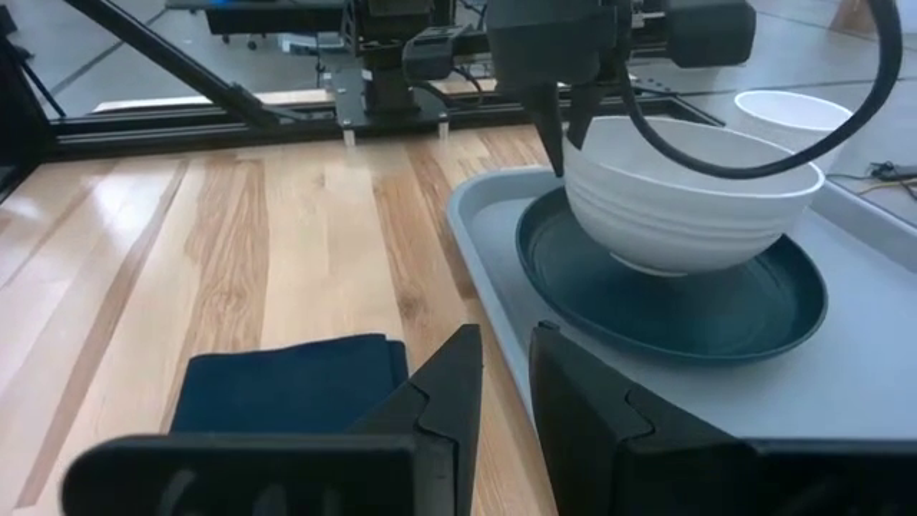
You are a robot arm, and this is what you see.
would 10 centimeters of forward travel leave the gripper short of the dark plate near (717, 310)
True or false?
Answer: true
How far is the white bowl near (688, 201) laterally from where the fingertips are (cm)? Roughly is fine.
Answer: Around 11 centimeters right.
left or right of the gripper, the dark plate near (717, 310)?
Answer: Pretty sure it's right.
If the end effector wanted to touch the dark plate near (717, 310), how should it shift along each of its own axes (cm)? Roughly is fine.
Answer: Shift 16 centimeters right, 8 centimeters down and 18 centimeters forward.
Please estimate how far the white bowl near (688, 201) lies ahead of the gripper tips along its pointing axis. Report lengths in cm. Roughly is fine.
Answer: Approx. 14 centimeters.
